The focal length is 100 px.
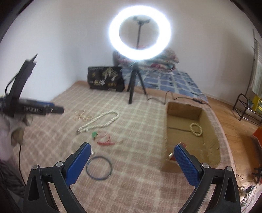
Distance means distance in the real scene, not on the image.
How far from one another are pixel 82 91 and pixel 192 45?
1633 mm

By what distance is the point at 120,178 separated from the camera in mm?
204

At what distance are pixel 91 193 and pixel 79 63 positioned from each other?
32.10 inches

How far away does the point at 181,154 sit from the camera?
8.8 cm

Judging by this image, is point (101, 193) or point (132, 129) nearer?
point (101, 193)

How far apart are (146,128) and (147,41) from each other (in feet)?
5.005

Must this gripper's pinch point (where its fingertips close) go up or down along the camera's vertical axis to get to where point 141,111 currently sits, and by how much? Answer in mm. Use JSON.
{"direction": "up", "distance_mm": 46}

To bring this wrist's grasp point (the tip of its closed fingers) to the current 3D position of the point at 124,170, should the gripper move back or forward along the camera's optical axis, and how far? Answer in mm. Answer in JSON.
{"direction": "forward", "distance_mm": 92}

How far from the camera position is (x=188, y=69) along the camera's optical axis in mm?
1328

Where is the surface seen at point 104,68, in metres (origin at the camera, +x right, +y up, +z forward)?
(-0.153, 0.257, 0.525)

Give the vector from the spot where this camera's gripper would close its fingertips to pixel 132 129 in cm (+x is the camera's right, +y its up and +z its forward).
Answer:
(0.1, -1.7, 20.7)

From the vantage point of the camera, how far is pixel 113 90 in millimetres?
574

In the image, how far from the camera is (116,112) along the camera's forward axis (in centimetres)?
40.8

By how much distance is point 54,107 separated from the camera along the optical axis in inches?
6.74

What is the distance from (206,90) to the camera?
139.1 centimetres

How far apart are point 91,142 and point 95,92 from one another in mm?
356

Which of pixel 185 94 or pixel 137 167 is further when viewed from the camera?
pixel 185 94

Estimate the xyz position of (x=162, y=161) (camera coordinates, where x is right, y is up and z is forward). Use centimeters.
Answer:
(7.5, -11.7, 21.9)

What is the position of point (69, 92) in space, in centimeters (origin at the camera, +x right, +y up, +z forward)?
(-41.5, 14.4, 57.1)

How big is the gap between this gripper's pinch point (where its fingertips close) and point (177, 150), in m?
0.058

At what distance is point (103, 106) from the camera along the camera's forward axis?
1.453 ft

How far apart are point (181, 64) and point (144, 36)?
73.5 cm

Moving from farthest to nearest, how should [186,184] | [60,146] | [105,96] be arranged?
[105,96] → [60,146] → [186,184]

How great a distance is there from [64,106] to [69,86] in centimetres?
27.9

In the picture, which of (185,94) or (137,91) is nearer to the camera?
(137,91)

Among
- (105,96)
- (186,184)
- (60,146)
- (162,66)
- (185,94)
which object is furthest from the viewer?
(162,66)

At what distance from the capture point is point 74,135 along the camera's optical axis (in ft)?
0.993
